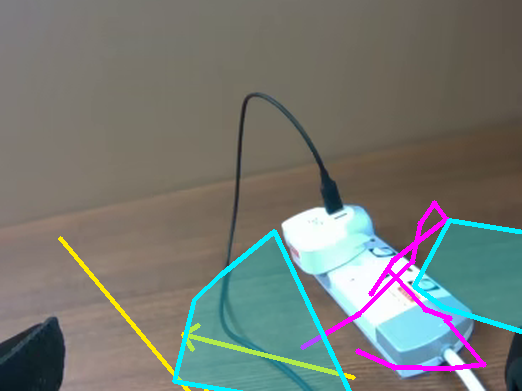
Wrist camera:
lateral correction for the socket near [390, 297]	right
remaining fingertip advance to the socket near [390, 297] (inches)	7.7
